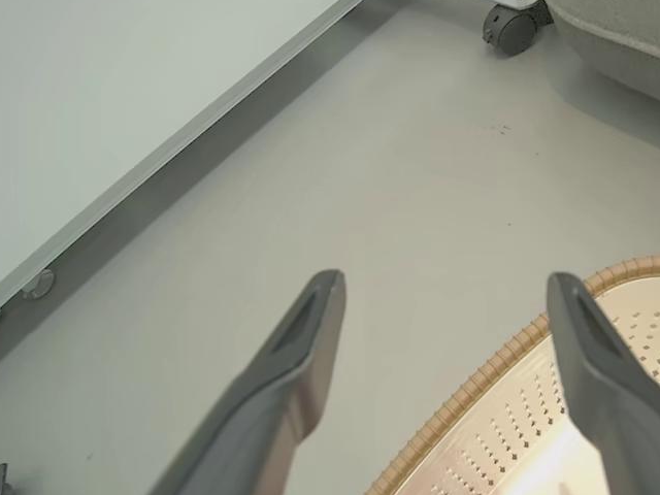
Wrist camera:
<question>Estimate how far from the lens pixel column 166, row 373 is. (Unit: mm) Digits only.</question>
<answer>519</answer>
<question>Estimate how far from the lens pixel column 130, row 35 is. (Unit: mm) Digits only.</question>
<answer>504</answer>
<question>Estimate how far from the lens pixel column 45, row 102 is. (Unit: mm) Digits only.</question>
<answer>491</answer>
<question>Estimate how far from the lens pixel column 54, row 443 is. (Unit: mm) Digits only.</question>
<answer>521</answer>
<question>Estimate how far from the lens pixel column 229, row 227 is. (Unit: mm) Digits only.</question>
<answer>591</answer>
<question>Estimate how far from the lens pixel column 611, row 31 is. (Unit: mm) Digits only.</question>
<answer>399</answer>
